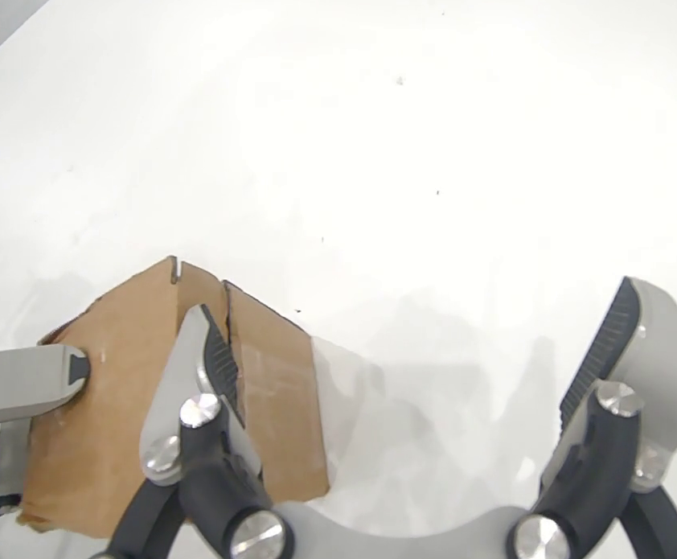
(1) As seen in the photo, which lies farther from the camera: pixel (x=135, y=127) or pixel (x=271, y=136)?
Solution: pixel (x=135, y=127)
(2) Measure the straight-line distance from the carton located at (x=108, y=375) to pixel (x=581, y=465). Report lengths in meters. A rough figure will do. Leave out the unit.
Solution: 0.14
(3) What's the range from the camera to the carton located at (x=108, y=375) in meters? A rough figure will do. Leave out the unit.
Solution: 0.13
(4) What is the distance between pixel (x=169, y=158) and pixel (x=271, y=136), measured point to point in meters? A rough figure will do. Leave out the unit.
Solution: 0.08
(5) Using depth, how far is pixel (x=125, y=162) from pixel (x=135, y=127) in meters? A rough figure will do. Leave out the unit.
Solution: 0.04
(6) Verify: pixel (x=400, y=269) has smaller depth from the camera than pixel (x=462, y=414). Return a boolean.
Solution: False
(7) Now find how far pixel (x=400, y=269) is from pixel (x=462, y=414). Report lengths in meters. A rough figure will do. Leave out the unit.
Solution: 0.09
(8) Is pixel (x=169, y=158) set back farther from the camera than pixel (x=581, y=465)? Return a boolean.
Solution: True
